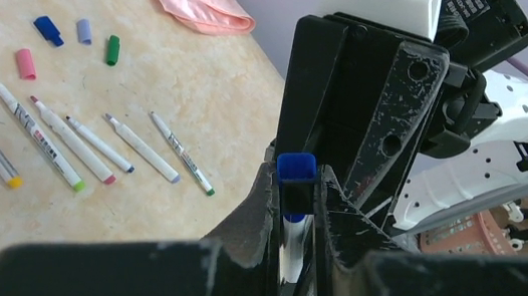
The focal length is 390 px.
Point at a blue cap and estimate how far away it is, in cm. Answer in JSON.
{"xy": [46, 27], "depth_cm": 41.9}
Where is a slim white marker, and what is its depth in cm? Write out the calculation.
Location: (122, 129)
Opposite edges: (105, 115), (178, 181)
Size in the image = √((178 - 105)² + (181 - 115)²) = 98 px
True size ≈ 11.2 cm
Depth = focal length × true size / size in the image = 390 × 11.2 / 98 = 44.6 cm
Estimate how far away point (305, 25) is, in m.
0.171
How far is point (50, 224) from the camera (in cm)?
34.3
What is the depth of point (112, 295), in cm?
3.2
